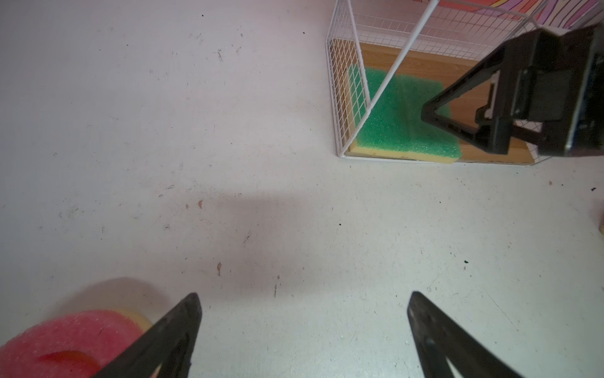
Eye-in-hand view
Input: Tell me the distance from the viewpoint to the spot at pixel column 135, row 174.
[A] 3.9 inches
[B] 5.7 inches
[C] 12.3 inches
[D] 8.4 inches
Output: [D] 8.4 inches
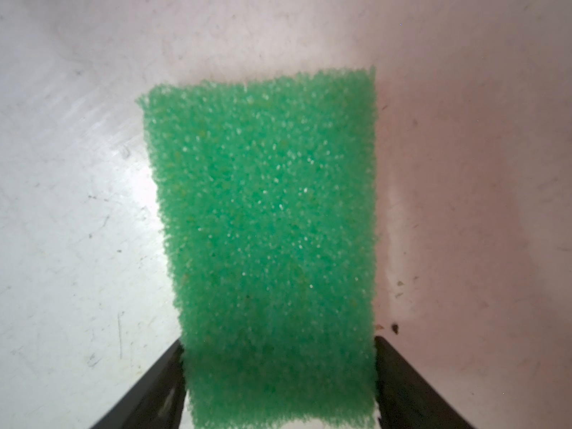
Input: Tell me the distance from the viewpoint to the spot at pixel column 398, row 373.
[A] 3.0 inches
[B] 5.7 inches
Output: [A] 3.0 inches
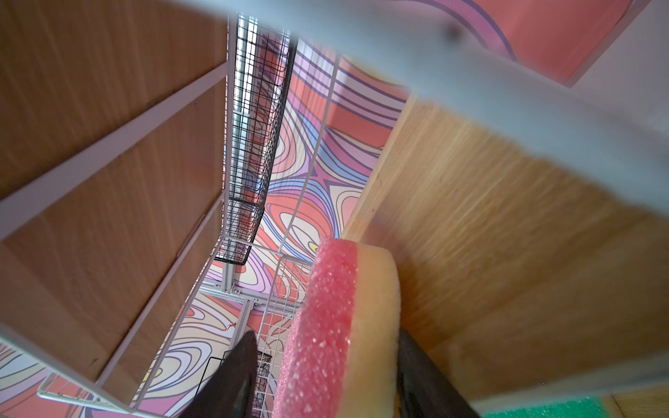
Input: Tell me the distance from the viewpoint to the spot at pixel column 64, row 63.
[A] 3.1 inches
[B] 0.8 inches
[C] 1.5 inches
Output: [A] 3.1 inches
